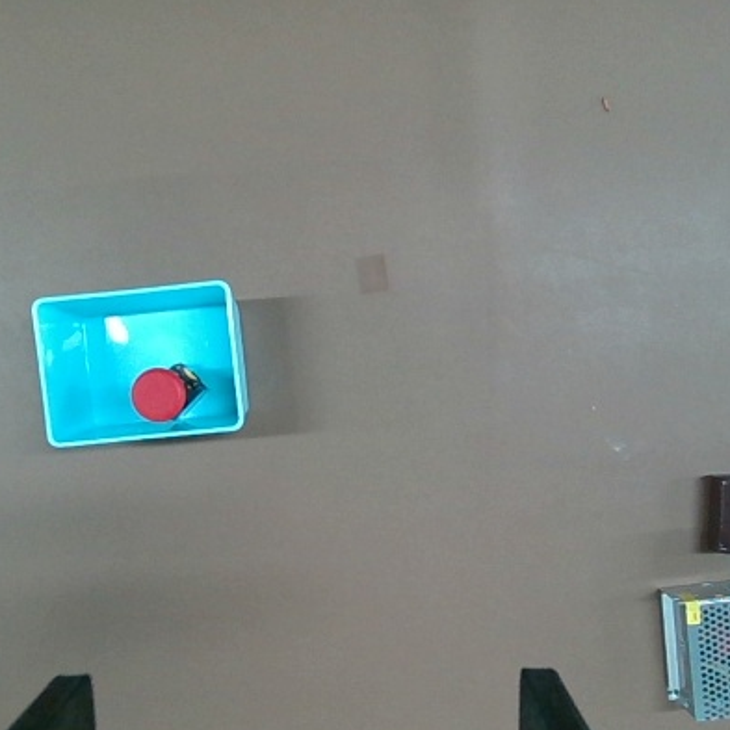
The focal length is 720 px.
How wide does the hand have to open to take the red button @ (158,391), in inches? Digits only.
1.5
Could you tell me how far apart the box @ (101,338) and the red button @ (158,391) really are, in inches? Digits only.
4.4
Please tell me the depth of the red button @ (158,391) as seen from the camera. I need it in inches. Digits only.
20.2
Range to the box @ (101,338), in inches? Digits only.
23.1
